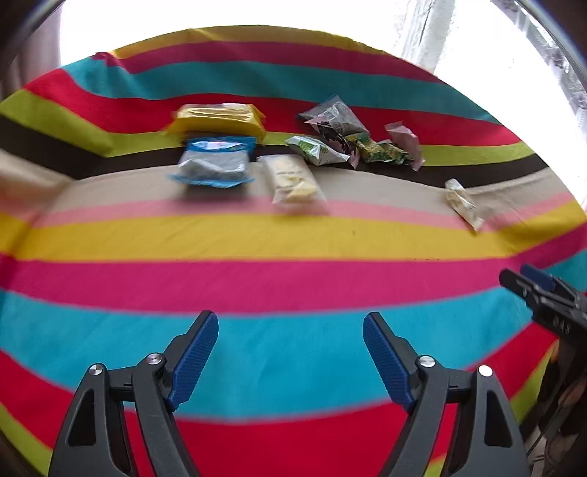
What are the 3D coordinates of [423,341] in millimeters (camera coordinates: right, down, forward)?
(101, 68, 140)

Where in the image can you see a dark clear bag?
(336,119)

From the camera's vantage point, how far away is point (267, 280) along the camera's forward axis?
15.4 cm

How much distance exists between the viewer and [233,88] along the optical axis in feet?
0.887

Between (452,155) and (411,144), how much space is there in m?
0.095

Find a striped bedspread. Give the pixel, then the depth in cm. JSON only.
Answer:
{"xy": [286, 239], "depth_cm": 17.8}

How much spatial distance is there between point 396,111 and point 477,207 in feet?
0.680

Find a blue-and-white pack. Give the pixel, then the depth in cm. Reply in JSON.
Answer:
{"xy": [215, 161], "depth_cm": 19.6}

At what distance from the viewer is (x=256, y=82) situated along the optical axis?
271 mm

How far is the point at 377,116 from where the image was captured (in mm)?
301

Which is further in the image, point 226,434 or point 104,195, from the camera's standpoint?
point 104,195

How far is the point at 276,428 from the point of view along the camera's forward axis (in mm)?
99

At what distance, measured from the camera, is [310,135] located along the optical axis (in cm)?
28.8

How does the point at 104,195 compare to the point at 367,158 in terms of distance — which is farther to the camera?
the point at 367,158

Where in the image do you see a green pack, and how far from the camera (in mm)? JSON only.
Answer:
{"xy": [316, 149], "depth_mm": 215}

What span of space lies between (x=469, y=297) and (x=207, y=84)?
0.436 metres

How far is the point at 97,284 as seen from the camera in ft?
0.418

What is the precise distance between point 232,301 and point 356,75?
368mm

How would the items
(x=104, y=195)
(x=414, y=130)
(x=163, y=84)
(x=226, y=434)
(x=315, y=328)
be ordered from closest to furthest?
(x=226, y=434), (x=315, y=328), (x=104, y=195), (x=163, y=84), (x=414, y=130)

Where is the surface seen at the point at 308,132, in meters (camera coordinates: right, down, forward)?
(0.028, -0.175, 0.299)

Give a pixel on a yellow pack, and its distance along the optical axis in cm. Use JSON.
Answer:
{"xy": [218, 117], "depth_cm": 22.9}

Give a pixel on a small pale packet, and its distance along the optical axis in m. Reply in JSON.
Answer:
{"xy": [462, 202], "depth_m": 0.246}

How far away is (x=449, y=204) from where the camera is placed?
260 mm
